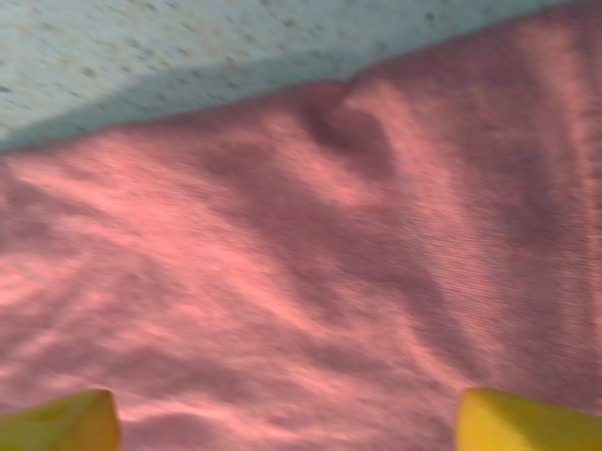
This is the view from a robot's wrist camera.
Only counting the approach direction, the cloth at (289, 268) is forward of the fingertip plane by 0.061 m.
